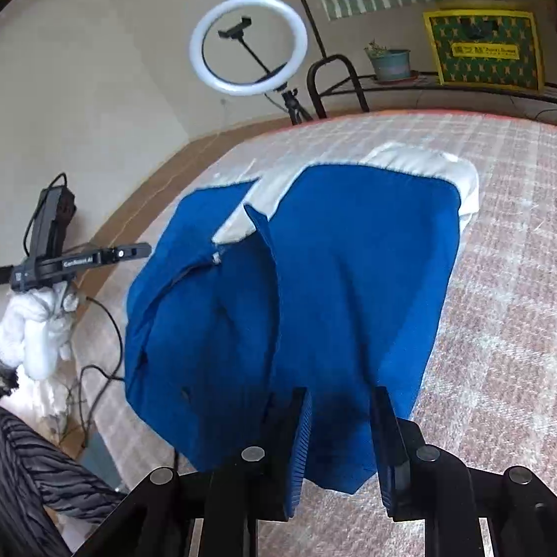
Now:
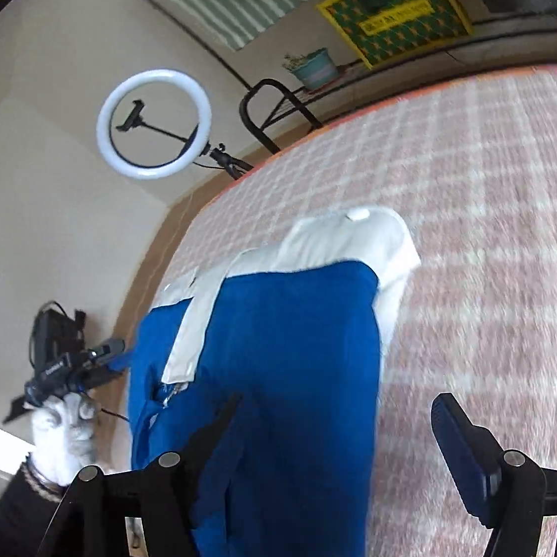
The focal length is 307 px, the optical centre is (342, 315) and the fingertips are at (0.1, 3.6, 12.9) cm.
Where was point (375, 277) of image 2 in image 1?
[460, 201]
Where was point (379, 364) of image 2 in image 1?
[454, 260]
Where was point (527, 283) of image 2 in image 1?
[555, 252]
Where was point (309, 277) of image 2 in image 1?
[401, 180]
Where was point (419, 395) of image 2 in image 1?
[471, 298]
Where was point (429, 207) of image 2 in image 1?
[490, 189]
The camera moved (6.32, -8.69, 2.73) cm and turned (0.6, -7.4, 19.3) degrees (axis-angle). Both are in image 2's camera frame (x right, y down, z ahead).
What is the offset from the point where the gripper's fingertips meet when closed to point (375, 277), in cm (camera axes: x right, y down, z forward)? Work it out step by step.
In image 1: (460, 201)
Lens distortion: too large to triangulate
Estimated depth ≈ 16.8 cm
Right of the camera = (x − centre x) × depth / focal length = (375 − 342) × 16.8 / 307 = 1.8 cm
Down from the camera = (y − centre y) × depth / focal length = (277 − 315) × 16.8 / 307 = -2.1 cm
From the fingertips = (right, down, depth) − fingertips = (1.8, -2.1, 16.8) − (0.1, 3.6, 12.9) = (1.7, -5.7, 3.9) cm
Would closing now pinch that exact spot? no
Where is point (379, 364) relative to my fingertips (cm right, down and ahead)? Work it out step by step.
In image 1: (454, 260)
Lens distortion: small
Without the rotation = (454, 260) rotated by (-0.6, 7.4, -19.3) degrees = (474, 218)
Parallax in y = 218 − 364 = -146 px
Pixels from centre = 218 − 315 = -97 px
Depth = (focal length × move down − pixels from centre × move ahead) / parallax = (307 × (-8.69) − (-97) × 2.73) / (-146) = (-2667.83 − (-264.81)) / (-146) = -2403.02 / (-146) = 16.5 cm
Right of the camera = (x − centre x) × depth / focal length = (379 − 342) × 16.5 / 307 = 2.0 cm
Down from the camera = (y − centre y) × depth / focal length = (364 − 315) × 16.5 / 307 = 2.6 cm
From the fingertips = (right, down, depth) − fingertips = (2.0, 2.6, 16.5) − (0.1, 3.6, 12.9) = (1.9, -1.0, 3.6) cm
Would closing now pinch that exact spot? no
